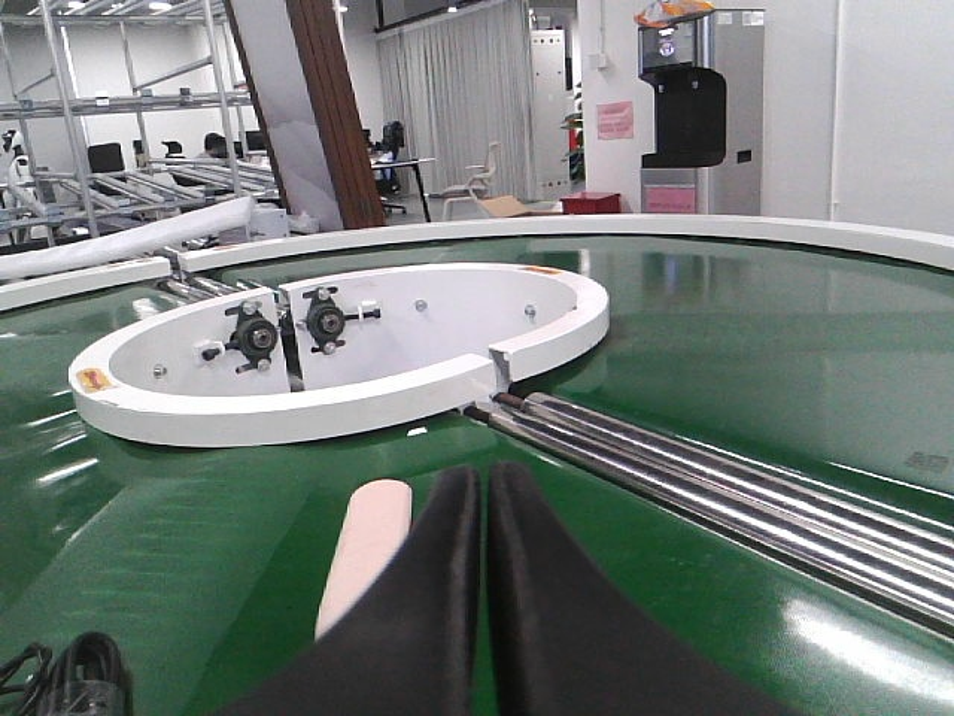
If the gripper moves 400 mm in the direction it points, is it still short of the slim pale pink-beige plastic broom @ (364, 558), or not? Answer in JSON.
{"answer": false}
Which way should I jog the tool to line it up with the slim pale pink-beige plastic broom @ (364, 558), left or right? Answer in JSON.
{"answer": "left"}
